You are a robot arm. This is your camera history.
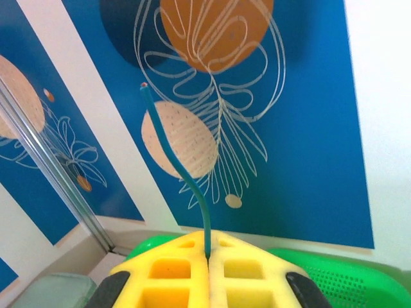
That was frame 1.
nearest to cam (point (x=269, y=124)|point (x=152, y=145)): point (x=269, y=124)
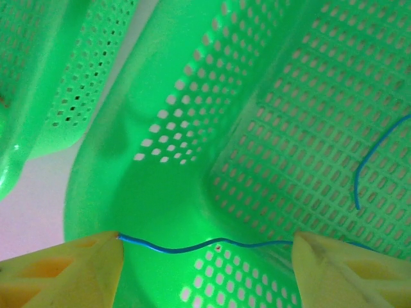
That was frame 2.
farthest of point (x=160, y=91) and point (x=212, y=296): point (x=212, y=296)
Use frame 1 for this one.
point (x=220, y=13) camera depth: 32.2 centimeters
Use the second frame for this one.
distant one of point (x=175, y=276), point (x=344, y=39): point (x=344, y=39)
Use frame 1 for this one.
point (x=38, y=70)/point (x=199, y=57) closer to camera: point (x=199, y=57)
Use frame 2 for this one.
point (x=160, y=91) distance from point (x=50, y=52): 4.5 centimeters
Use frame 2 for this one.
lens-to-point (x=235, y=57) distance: 13.7 centimeters
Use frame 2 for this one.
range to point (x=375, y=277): 7.0 centimeters
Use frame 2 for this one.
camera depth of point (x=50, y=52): 9.8 centimeters
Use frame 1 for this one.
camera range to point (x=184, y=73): 39.5 centimeters
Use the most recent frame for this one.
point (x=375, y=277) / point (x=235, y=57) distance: 11.4 centimeters
